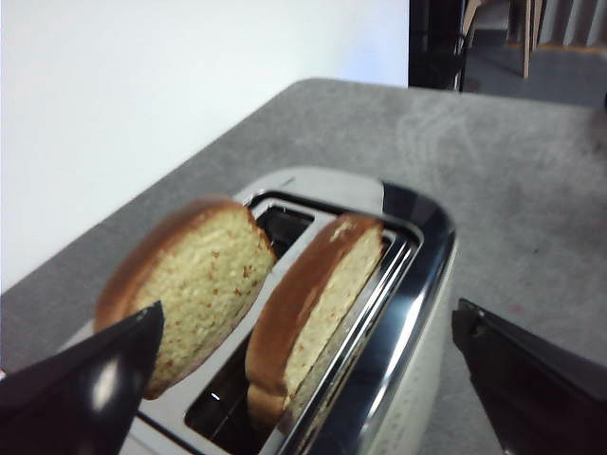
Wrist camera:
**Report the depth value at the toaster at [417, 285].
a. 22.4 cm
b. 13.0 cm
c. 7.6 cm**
a

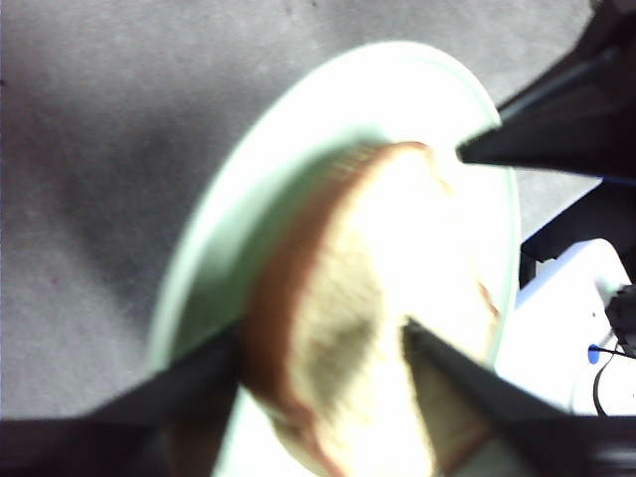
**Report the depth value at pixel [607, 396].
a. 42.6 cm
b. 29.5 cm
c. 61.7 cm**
a

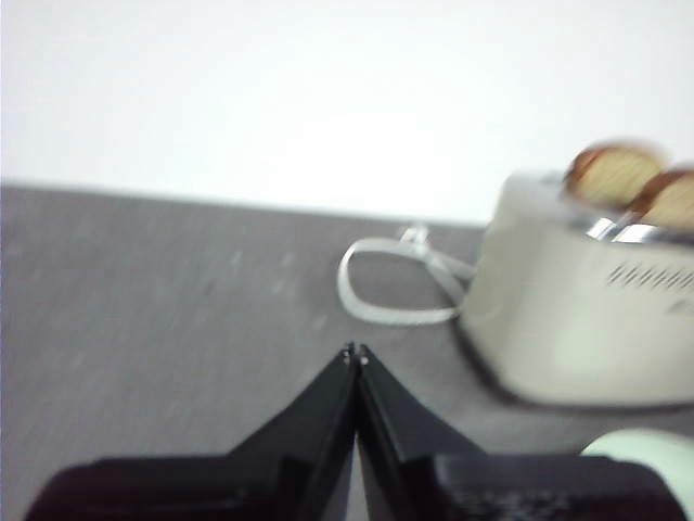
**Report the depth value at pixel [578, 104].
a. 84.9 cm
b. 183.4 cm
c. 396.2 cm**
a

